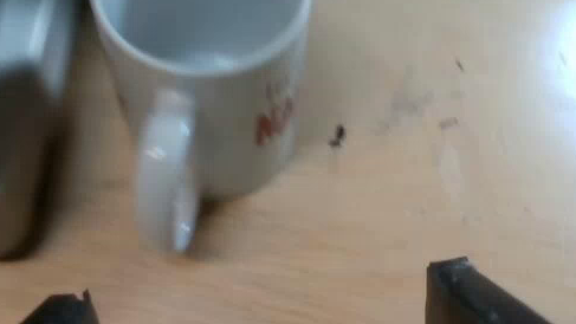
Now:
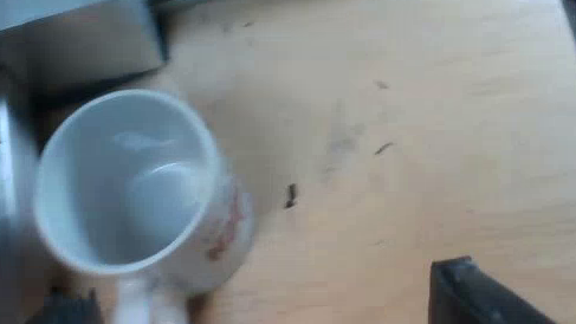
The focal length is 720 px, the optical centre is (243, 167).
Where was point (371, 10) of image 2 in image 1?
out of view
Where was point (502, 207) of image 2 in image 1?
[560, 214]
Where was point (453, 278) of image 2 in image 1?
on the gripper
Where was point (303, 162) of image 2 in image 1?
[359, 108]
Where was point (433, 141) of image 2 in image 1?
[501, 131]
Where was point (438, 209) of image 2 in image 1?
[492, 196]
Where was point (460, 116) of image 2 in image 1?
[534, 117]
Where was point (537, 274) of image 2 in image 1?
out of view
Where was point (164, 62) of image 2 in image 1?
out of view
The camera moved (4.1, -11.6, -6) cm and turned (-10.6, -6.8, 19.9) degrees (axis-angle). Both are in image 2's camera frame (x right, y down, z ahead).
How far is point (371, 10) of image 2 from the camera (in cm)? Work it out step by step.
Same point in image 1: out of view, so can't triangulate
Depth by eye ≈ 42.0 cm
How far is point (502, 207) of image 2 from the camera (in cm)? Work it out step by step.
Same point in image 1: (560, 214)
Lens distortion: small
With the camera's turn undone = (560, 214) rotated by (10.6, 6.8, -19.9) degrees = (647, -55)
Shift in y = -55 - 207 = -262 px
Pixels from centre = -55 - 167 = -222 px
Depth = (focal length * move down - pixels from centre * move ahead) / shift = (720 * (-11.6) - (-222) * (-6)) / (-262) = (-8352 - 1332) / (-262) = -9684 / (-262) = 37.0 cm
